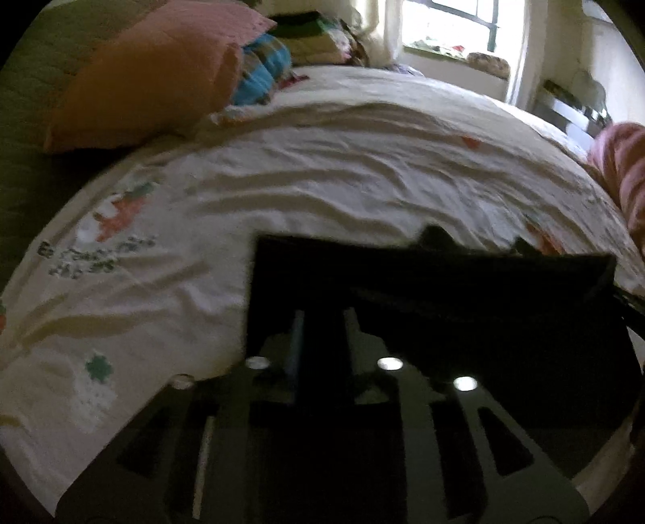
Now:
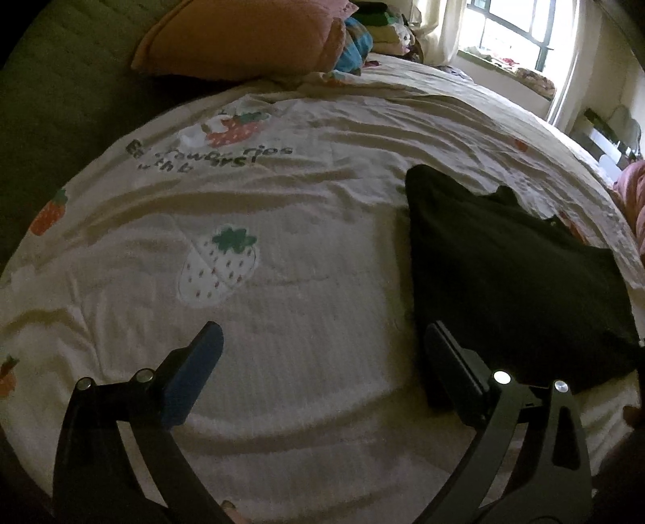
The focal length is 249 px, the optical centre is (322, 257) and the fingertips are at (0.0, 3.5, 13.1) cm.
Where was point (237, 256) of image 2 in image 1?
[102, 386]
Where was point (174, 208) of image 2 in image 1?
[62, 329]
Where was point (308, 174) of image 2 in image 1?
[157, 279]
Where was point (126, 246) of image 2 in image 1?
[40, 368]
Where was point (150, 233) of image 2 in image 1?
[51, 357]
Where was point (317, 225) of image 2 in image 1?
[156, 352]
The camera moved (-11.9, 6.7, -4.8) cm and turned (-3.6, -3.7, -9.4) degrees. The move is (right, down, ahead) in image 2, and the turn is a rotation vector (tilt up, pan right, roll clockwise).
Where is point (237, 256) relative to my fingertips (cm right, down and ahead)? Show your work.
In image 1: (102, 386)
Lens distortion: too large to triangulate
Estimated depth ~ 18.1 cm
Right of the camera ~ -6.4 cm
Down from the camera ~ -0.1 cm
From the fingertips = (right, down, depth) - fingertips = (-6.4, -0.1, 18.1) - (0.0, 3.5, 13.1) = (-6.4, -3.6, 5.0) cm
If I closed now, would that point be between the fingertips? no
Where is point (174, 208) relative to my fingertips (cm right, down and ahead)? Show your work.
In image 1: (62, 329)
Lens distortion: too large to triangulate
Estimated depth ~ 20.4 cm
Right of the camera ~ -14.1 cm
Down from the camera ~ -4.7 cm
From the fingertips = (right, down, depth) - fingertips = (-14.1, -4.7, 20.4) - (0.0, 3.5, 13.1) = (-14.1, -8.2, 7.3) cm
If I closed now, would that point be between the fingertips? no
